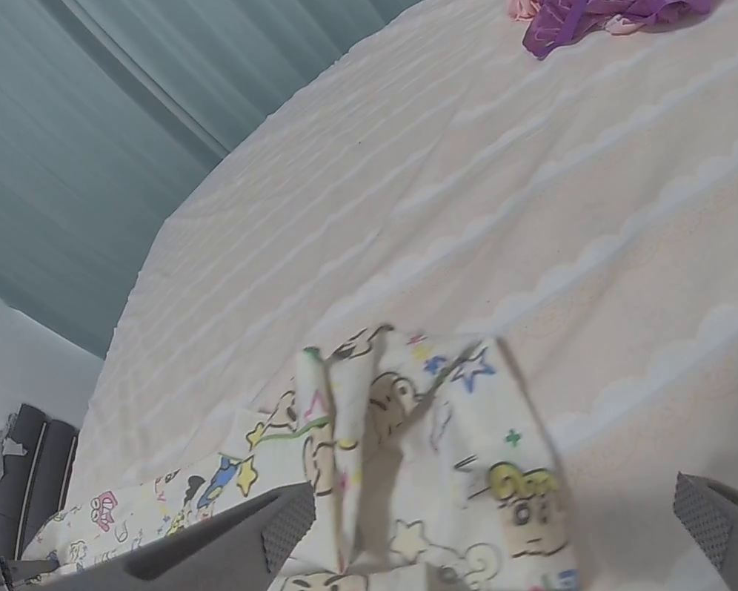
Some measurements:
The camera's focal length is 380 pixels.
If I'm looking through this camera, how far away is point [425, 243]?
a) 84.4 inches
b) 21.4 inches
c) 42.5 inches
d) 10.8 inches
d
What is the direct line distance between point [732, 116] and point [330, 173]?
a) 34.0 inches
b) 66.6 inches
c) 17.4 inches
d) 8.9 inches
c
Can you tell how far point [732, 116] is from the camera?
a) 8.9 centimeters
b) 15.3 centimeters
b
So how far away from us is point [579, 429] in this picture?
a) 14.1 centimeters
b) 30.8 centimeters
a
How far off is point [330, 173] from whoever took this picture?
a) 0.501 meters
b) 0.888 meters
a
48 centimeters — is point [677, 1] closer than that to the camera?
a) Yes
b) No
a
